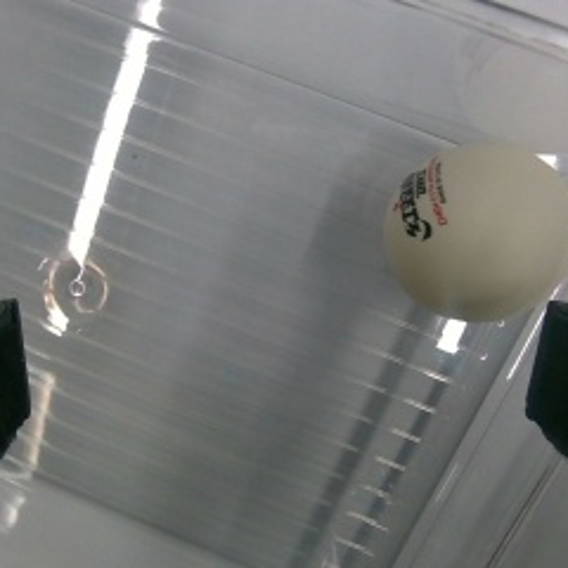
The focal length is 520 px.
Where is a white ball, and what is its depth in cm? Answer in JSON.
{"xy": [483, 218], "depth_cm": 10.2}
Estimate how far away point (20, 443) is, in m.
0.179
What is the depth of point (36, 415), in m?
0.176
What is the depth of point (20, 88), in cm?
15.1
